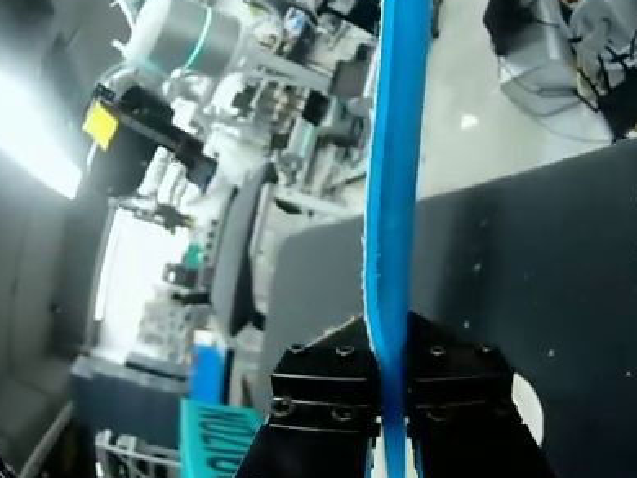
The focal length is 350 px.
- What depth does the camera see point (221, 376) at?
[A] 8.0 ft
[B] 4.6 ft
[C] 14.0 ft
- [B]
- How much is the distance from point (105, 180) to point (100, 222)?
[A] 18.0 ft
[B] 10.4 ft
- [A]
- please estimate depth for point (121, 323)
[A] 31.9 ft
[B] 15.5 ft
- [B]
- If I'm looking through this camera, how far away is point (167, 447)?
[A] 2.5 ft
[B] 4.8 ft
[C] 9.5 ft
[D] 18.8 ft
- [B]
